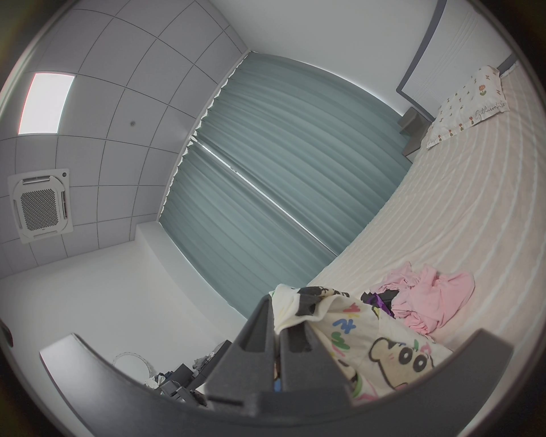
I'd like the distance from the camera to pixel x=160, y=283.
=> Around 188.9cm.
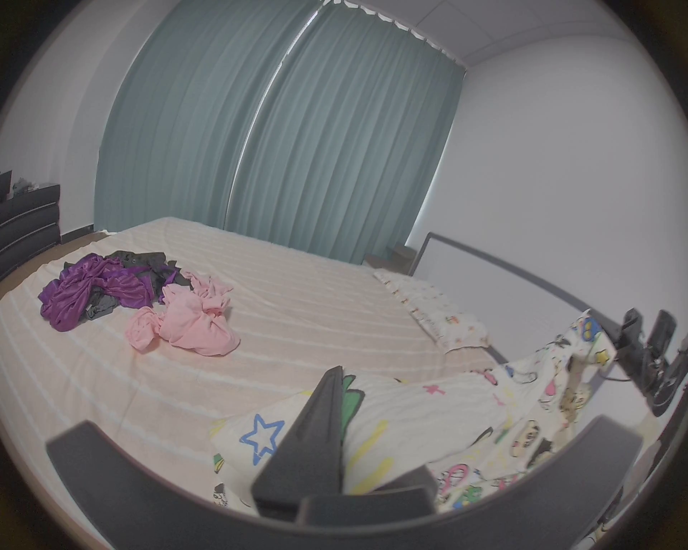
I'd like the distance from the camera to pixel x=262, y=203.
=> Around 136.7cm.
